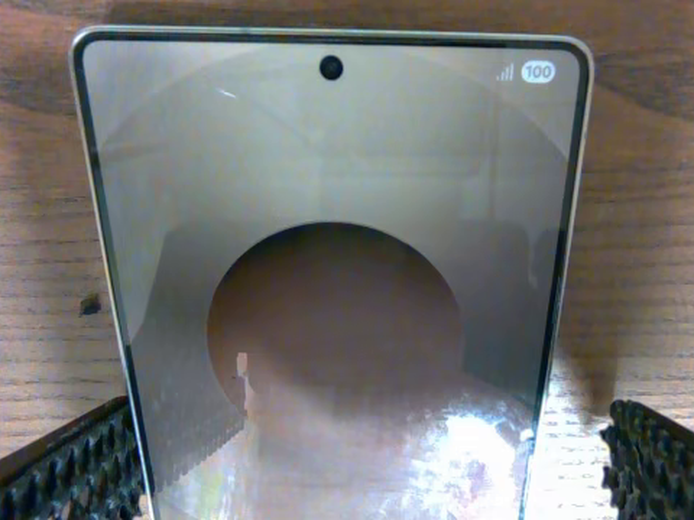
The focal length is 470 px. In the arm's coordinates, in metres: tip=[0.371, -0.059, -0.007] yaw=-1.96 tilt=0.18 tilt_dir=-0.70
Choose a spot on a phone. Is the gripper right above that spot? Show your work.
Phone: pixel (333, 168)
Going straight down, the gripper lands at: (385, 424)
Error right in the image ~ -0.008 m
Error up in the image ~ 0.052 m
Image right, in the arm's axes = (cos(yaw), sin(yaw)) = (cos(-1.96), sin(-1.96)) = (-0.379, -0.925)
Image up, in the arm's axes = (-sin(yaw), cos(yaw)) = (0.925, -0.379)
Move = error right * image right + error up * image up = -0.008 * (-0.379, -0.925) + 0.052 * (0.925, -0.379) = (0.051, -0.012) m
New position = tip + move = (0.371, -0.059) + (0.051, -0.012) = (0.422, -0.071) m
Distance to move = sqrt(0.051**2 + (-0.012)**2) = 0.052 m
Lined up (within 0.02 m)? 0.052 >= 0.02, so no
